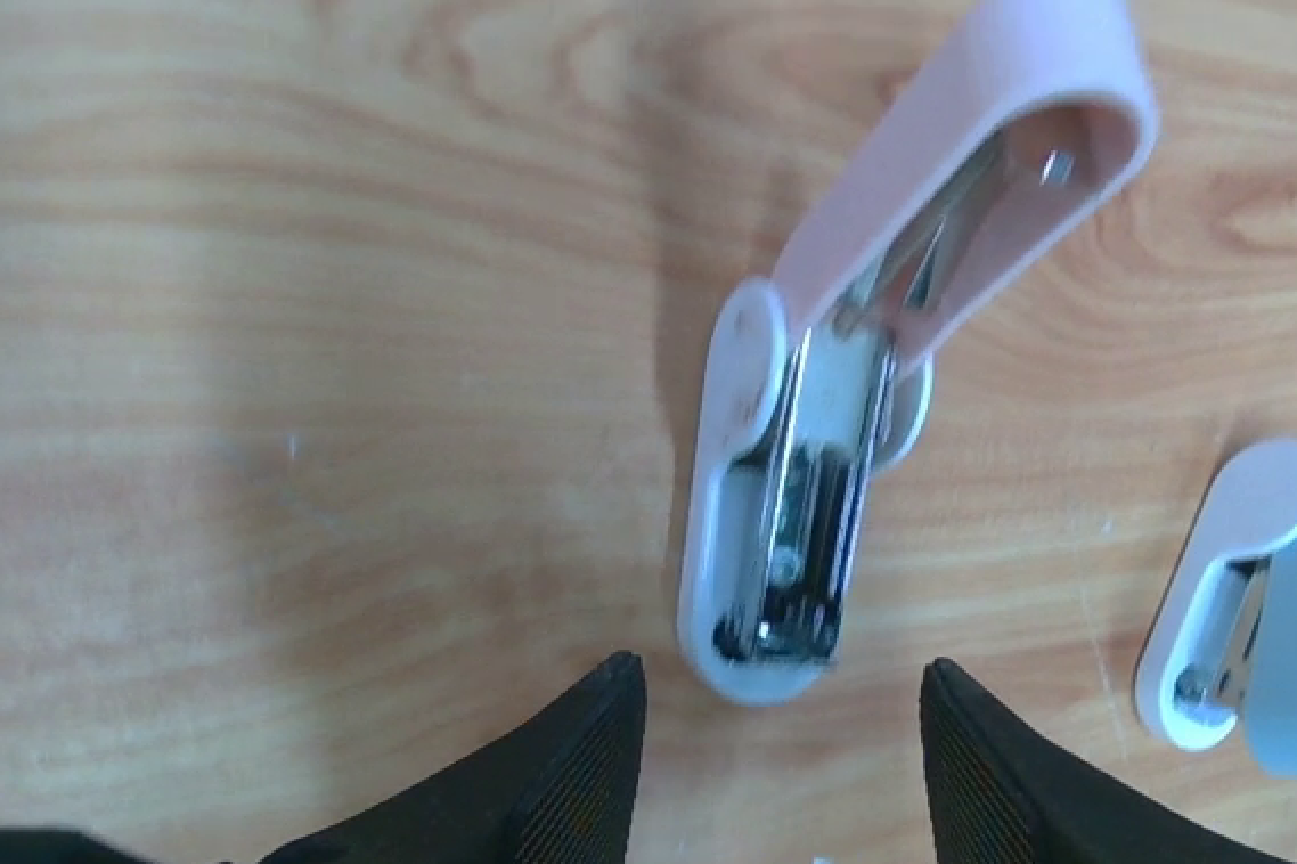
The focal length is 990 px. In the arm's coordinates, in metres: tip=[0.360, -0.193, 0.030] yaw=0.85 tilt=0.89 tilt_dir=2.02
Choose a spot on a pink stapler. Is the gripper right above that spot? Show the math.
Pink stapler: pixel (1010, 142)
Going straight down, the gripper lands at: (755, 665)
Gap right in the picture ≈ 0.005 m
Gap up in the picture ≈ 0.067 m
Picture right, in the arm's axes = (cos(yaw), sin(yaw)) = (cos(0.85), sin(0.85)) = (0.660, 0.751)
Picture up, in the arm's axes = (-sin(yaw), cos(yaw)) = (-0.751, 0.660)
Move = gap right * picture right + gap up * picture up = 0.005 * (0.660, 0.751) + 0.067 * (-0.751, 0.660) = (-0.047, 0.048) m
Target = tip + move = (0.360, -0.193) + (-0.047, 0.048) = (0.313, -0.145) m
Distance to move = sqrt((-0.047)^2 + 0.048^2) = 0.067 m
Lined up (within 0.02 m)? 0.067 >= 0.02, so no
